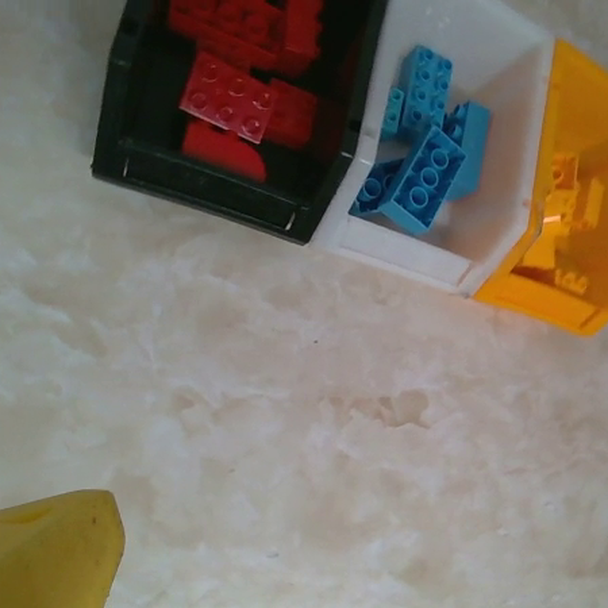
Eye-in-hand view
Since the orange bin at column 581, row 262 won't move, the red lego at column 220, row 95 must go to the right in the image to meet it.
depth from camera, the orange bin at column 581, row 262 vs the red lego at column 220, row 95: farther
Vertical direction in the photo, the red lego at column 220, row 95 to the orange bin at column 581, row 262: down.
